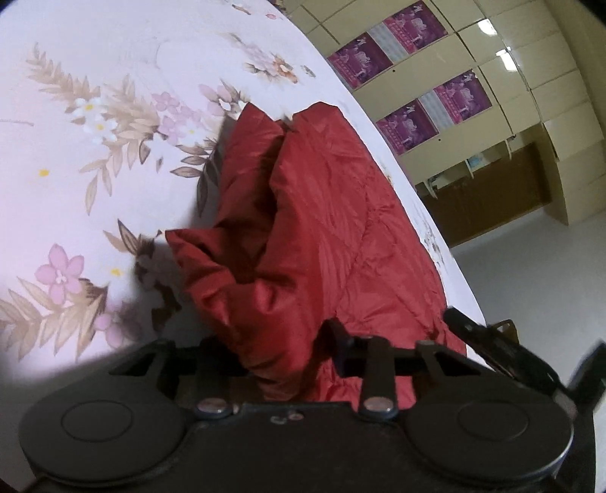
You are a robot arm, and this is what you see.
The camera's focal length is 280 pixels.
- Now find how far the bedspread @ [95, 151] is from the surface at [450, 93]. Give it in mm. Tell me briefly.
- Measured in 3D, the distance from the surface at [450, 93] to the bedspread @ [95, 151] is 2521 millimetres.
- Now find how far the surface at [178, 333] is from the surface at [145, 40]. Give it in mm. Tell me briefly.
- Measured in 3D, the distance from the surface at [145, 40] to the surface at [178, 333] is 229 millimetres.
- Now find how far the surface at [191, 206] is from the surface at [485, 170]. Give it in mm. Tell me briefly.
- Measured in 3D, the distance from the surface at [485, 170] to the surface at [191, 206] is 3178 millimetres.
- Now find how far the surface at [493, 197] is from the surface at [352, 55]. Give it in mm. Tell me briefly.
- Measured in 3D, the distance from the surface at [352, 55] to the surface at [493, 197] is 2110 millimetres.
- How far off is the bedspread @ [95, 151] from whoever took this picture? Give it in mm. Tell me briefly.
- The bedspread @ [95, 151] is at a depth of 102 millimetres.
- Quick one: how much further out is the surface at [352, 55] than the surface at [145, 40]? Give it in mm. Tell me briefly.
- Measured from the camera, the surface at [352, 55] sits behind the surface at [145, 40] by 1705 millimetres.
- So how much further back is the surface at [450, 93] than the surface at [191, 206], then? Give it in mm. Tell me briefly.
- The surface at [450, 93] sits deeper in the scene than the surface at [191, 206], by 1648 millimetres.
